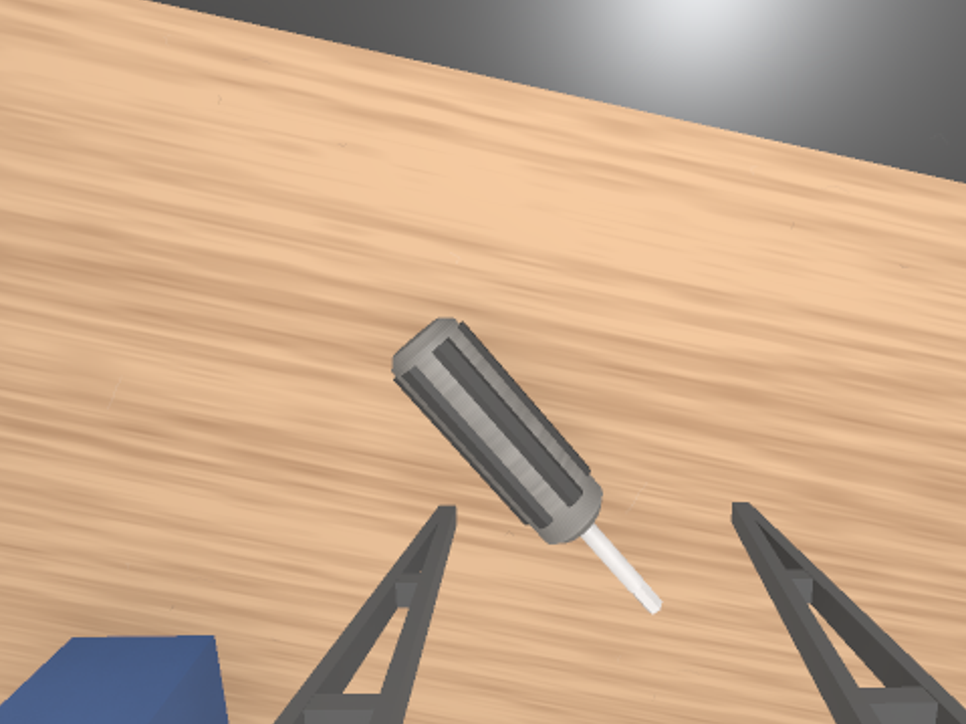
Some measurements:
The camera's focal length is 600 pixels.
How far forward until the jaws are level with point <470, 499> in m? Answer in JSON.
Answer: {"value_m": 0.039}
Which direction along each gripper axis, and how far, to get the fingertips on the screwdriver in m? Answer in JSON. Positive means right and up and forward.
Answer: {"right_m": -0.022, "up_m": 0.012, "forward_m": 0.016}
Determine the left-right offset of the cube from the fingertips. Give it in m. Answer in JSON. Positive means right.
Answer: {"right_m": -0.136}
